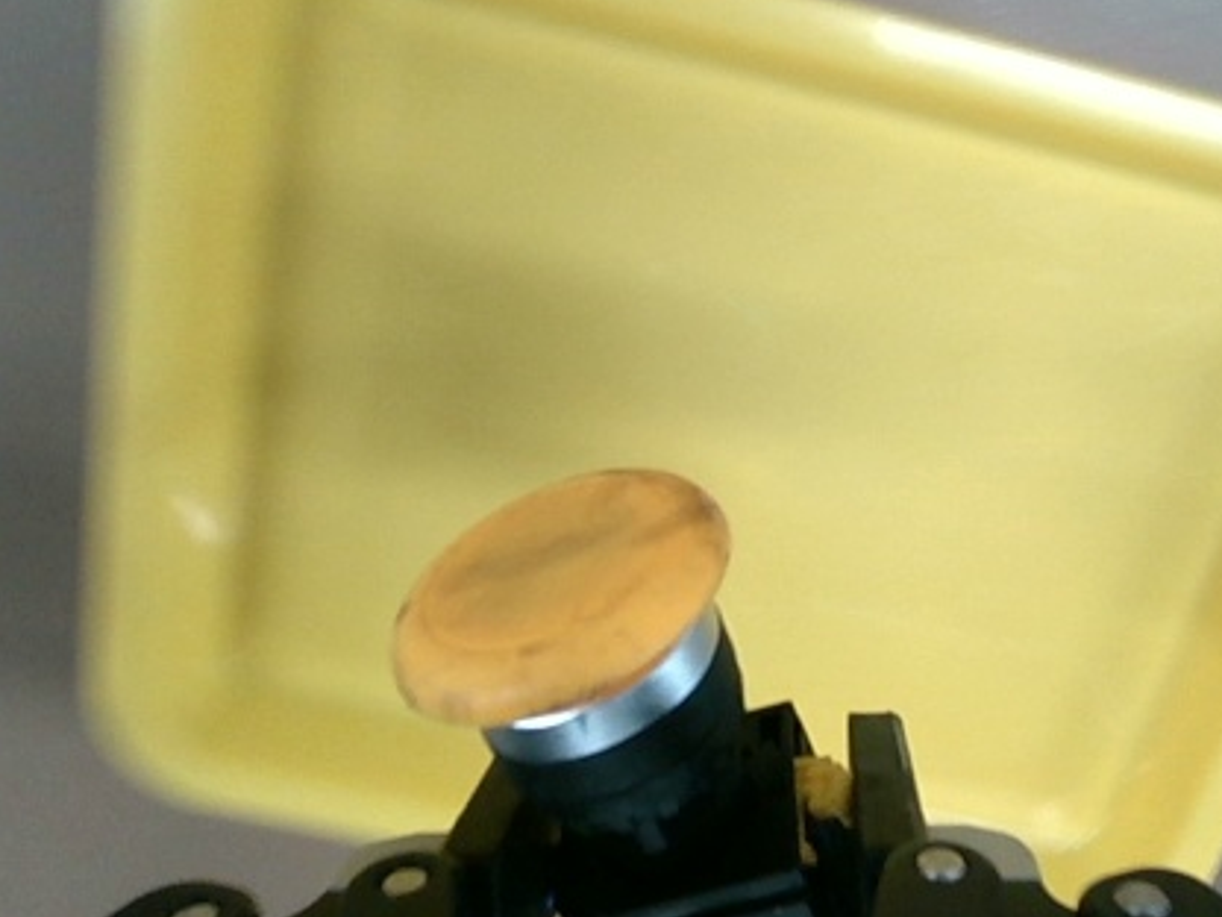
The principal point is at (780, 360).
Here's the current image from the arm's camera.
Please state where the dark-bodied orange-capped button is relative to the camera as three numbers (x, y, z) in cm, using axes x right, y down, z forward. [-2.1, 2.3, 11.9]
